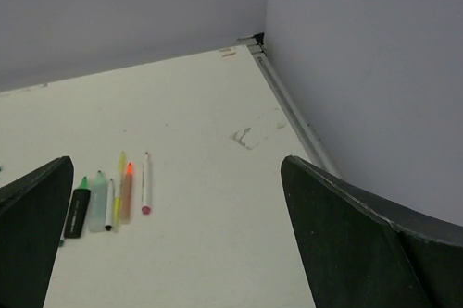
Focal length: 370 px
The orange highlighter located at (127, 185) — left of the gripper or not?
Yes.
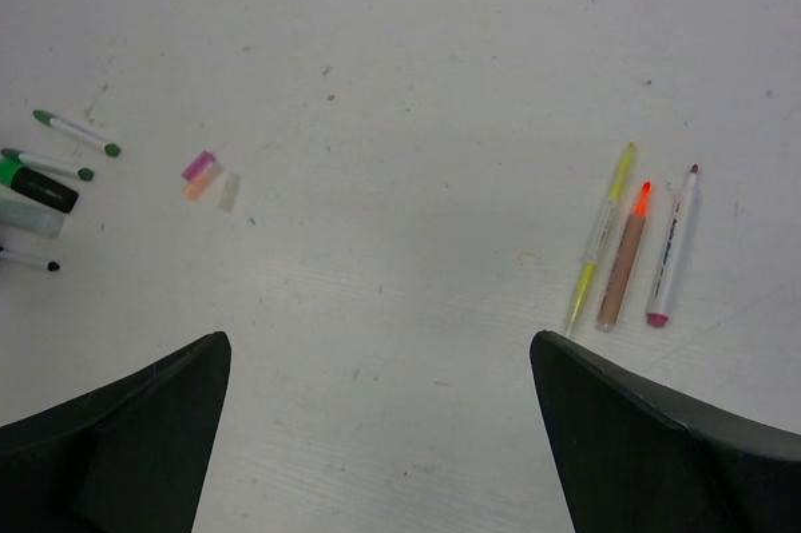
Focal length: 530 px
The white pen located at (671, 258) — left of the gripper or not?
No.
